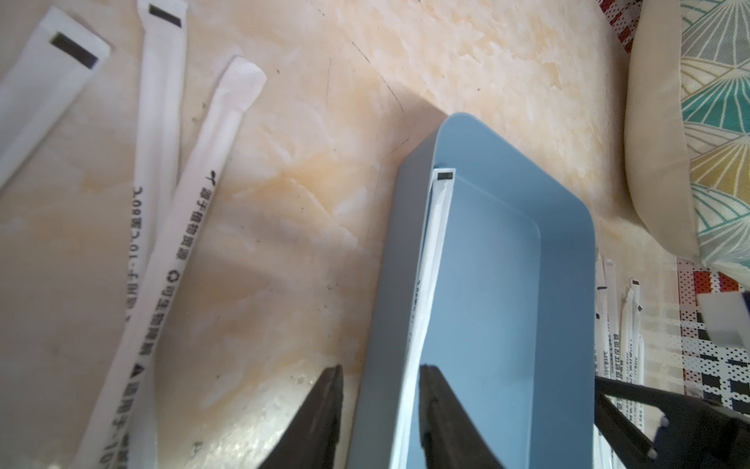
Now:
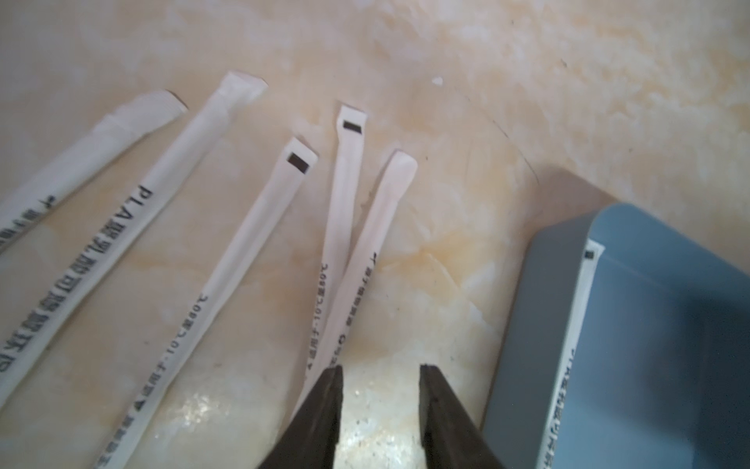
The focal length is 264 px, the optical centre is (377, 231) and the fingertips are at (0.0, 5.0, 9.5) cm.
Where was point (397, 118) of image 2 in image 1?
[234, 19]
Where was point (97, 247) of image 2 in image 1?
out of view
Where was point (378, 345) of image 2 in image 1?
[237, 284]
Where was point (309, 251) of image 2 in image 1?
[113, 174]
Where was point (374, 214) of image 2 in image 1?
[209, 128]
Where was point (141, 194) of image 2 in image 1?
out of view
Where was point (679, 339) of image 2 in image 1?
[521, 248]
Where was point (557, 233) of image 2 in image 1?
[417, 154]
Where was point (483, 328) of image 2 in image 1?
[360, 253]
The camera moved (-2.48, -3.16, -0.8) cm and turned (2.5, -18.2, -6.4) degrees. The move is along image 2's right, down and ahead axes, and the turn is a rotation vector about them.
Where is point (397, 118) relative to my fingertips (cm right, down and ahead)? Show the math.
Same point in image 1: (234, 19)
Lens distortion: small
Without the rotation = (234, 19) rotated by (-2.5, 18.2, 6.4) degrees = (352, 47)
Parallax in y = 47 - 118 = -71 px
Pixels from centre = 47 - 231 = -184 px
Depth = (focal length * move down - pixels from centre * move ahead) / parallax = (264 * (-3.16) - (-184) * (-0.8)) / (-71) = (-834.24 - 147.2) / (-71) = -981.44 / (-71) = 13.8 cm
Right of the camera ≈ 1.0 cm
Down from the camera ≈ -5.5 cm
Offset = (right, down, depth) - fingertips = (1.0, -5.5, 13.8) - (0.0, 5.0, 9.5) = (1.0, -10.5, 4.3) cm
Between the fingers? no
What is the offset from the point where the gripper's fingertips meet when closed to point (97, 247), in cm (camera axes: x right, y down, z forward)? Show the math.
Same point in image 1: out of view, so can't triangulate
Estimated depth ≈ 10.0 cm
Right of the camera = (x - centre x) * depth / focal length = (97 - 377) * 10.0 / 264 = -10.6 cm
Down from the camera = (y - centre y) * depth / focal length = (247 - 231) * 10.0 / 264 = 0.6 cm
Offset = (right, down, depth) - fingertips = (-10.6, 0.6, 10.0) - (0.0, 5.0, 9.5) = (-10.6, -4.4, 0.5) cm
Between the fingers? no
